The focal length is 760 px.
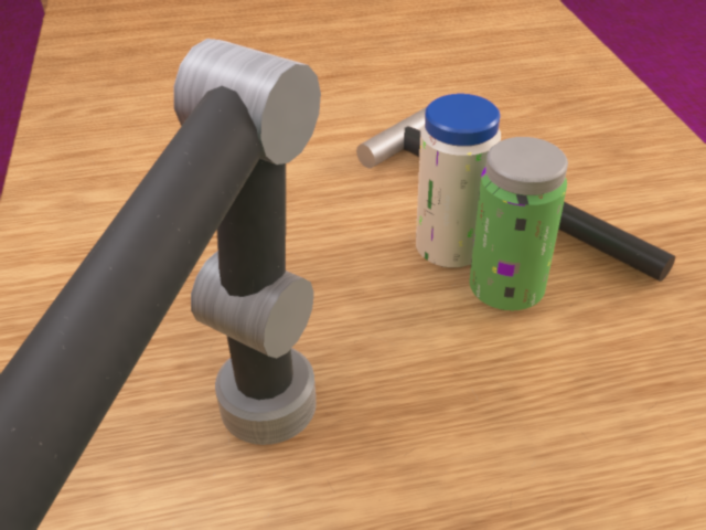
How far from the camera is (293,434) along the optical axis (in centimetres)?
52.7

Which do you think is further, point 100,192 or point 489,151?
point 100,192

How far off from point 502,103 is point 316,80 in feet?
1.692

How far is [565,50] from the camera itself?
3.168 feet

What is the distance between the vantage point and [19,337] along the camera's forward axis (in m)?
0.610

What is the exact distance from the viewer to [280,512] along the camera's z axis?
490mm

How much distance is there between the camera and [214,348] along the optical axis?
597 mm

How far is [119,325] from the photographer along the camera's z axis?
11.43 inches

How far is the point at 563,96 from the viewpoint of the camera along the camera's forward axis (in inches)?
34.60

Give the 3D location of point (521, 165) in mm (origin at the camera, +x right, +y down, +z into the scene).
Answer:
(121, -72, 545)

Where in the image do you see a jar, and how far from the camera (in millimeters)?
(452, 176), 591 millimeters

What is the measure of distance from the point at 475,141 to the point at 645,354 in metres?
0.210

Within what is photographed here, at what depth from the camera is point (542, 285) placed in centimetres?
60.8

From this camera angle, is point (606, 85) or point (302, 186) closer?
point (302, 186)

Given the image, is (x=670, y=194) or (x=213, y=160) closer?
(x=213, y=160)

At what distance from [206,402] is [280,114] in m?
0.259

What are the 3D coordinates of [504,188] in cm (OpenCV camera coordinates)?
(10.9, -5.5, 54.4)

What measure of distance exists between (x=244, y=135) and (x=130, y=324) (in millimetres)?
117
